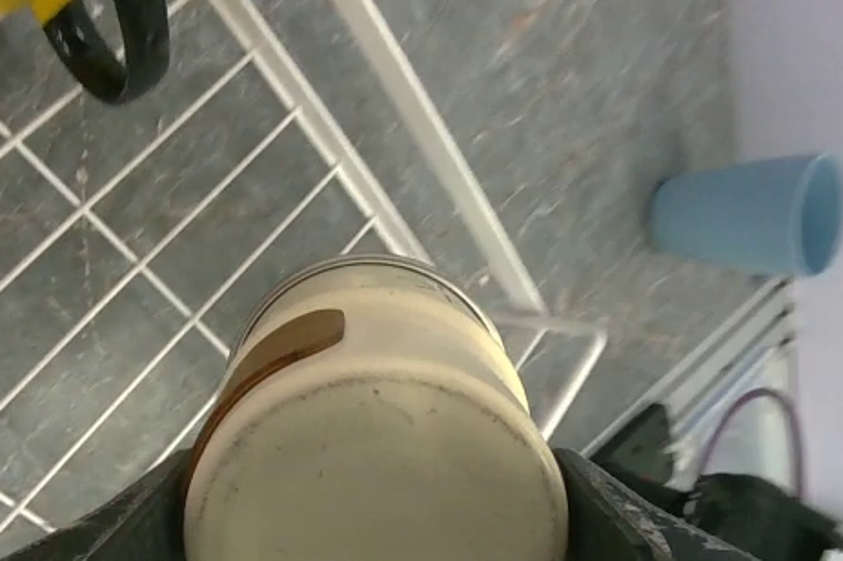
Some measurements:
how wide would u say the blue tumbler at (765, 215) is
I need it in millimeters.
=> 69 mm
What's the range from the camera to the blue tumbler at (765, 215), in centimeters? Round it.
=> 43 cm
